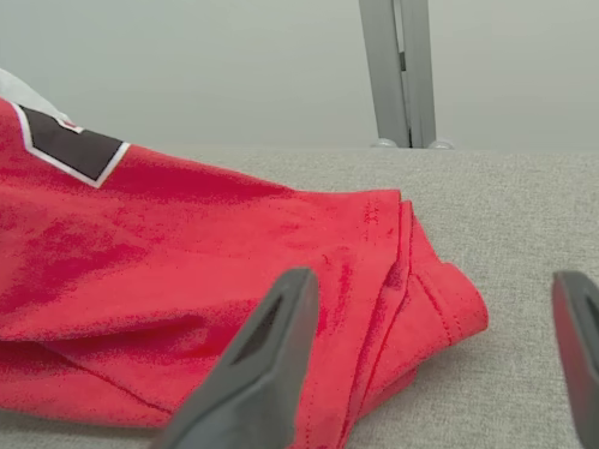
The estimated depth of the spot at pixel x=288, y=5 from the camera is 0.705 m.
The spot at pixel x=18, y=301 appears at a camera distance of 0.250 m.
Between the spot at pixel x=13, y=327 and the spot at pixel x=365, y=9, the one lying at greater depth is the spot at pixel x=365, y=9.
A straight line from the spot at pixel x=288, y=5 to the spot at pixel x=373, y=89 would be 0.136 m long.
